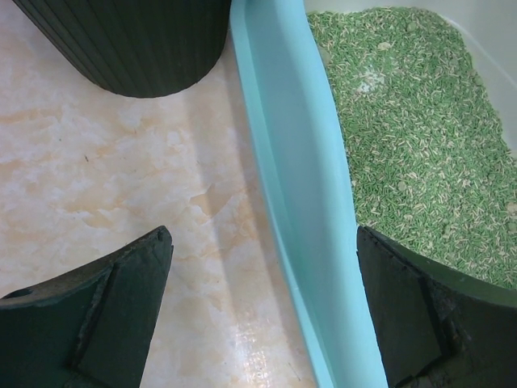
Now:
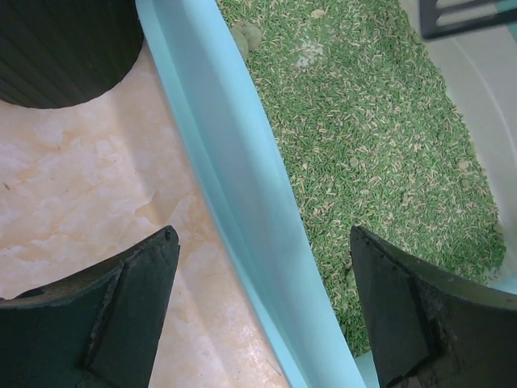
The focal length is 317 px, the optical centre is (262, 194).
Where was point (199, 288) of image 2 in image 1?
[237, 281]
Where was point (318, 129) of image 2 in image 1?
[371, 151]
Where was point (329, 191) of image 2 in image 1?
[373, 211]
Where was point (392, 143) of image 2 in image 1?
[441, 175]
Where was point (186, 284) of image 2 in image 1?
[225, 274]
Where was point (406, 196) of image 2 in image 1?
[449, 228]
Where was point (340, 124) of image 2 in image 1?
[393, 148]
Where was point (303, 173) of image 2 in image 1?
hidden
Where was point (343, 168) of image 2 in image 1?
[391, 190]
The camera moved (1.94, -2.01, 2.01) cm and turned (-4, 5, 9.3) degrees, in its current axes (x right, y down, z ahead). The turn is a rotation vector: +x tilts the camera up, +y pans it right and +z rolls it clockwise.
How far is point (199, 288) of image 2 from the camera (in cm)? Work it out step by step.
Same point in image 1: (237, 281)
Lens distortion: small
Without the rotation = (237, 281) rotated by (4, -5, -9.3) degrees = (222, 263)
Shift in y = 263 − 288 = -25 px
Pixels from centre = 263 − 194 = 69 px
Depth = (focal length × move down − pixels from centre × move ahead) ÷ shift = (317 × (-2.01) − 69 × 2.01) ÷ (-25) = (-637.17 − 138.69) ÷ (-25) = -775.86 ÷ (-25) = 31.0 cm
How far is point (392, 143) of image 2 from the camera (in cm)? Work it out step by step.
Same point in image 1: (441, 175)
Lens distortion: small
Without the rotation = (441, 175) rotated by (4, -5, -9.3) degrees = (401, 128)
Shift in y = 128 − 143 = -15 px
Pixels from centre = 128 − 194 = -66 px
Depth = (focal length × move down − pixels from centre × move ahead) ÷ shift = (317 × (-2.01) − (-66) × 2.01) ÷ (-15) = (-637.17 − (-132.66)) ÷ (-15) = -504.51 ÷ (-15) = 33.6 cm
